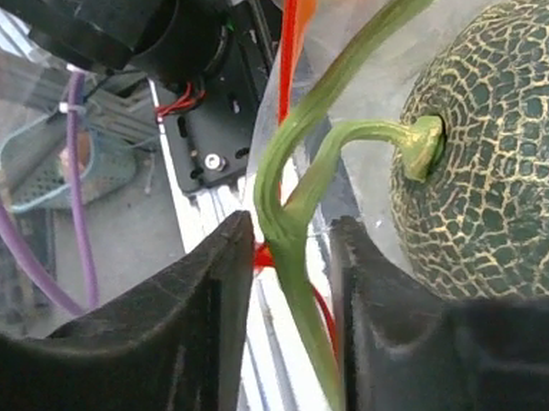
As seen in the photo, which lies farther from the camera: point (145, 15) or point (144, 102)?
point (144, 102)
Which of the two, point (218, 16) or point (460, 83), is further from the camera?
point (218, 16)
checking depth order, point (403, 68) or point (502, 198) nearer the camera?
point (502, 198)
